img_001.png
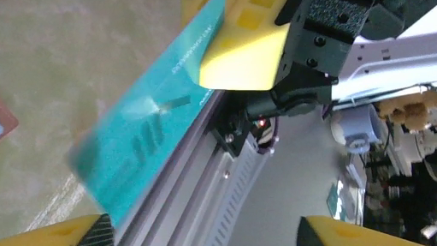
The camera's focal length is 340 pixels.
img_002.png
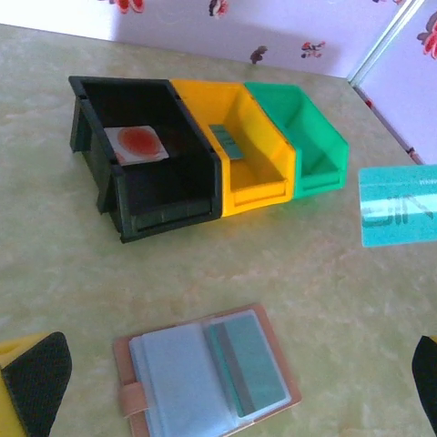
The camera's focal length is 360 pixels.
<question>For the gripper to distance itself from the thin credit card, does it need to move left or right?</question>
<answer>left</answer>
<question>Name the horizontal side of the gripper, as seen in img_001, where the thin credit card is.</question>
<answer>left</answer>
